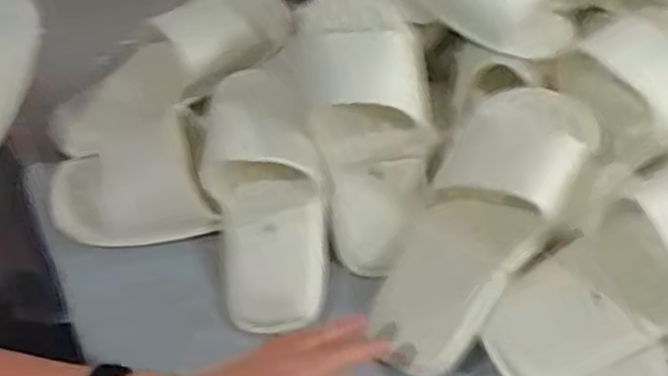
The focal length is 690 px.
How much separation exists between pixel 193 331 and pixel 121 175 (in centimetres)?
16.0

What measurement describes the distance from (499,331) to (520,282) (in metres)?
0.04

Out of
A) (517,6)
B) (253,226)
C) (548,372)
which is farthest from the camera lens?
(517,6)

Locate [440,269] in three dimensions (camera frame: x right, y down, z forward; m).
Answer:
(0.088, 0.068, 0.570)

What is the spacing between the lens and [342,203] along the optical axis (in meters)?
0.61

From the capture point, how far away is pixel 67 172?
65.5 centimetres

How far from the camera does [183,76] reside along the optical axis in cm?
65.7

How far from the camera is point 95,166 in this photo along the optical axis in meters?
0.66

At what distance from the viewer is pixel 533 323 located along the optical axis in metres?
0.55

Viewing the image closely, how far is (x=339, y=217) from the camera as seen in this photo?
2.015 ft

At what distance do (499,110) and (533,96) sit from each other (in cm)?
3.1

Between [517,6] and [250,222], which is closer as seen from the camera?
[250,222]

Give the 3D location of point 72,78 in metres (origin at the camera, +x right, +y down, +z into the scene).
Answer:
(-0.286, -0.119, 0.751)

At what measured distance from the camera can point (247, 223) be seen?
0.60m

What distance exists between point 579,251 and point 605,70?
17.9cm

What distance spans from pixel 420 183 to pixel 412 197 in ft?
0.04

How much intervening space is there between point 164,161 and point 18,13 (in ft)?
0.63

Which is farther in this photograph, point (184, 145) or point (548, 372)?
point (184, 145)

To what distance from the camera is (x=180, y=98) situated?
654 millimetres

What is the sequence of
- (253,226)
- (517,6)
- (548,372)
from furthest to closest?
(517,6) > (253,226) > (548,372)

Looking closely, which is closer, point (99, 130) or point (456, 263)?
point (456, 263)

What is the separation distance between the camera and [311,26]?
0.63 m

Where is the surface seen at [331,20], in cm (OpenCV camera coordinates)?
(-0.2, -15.0, 61.4)
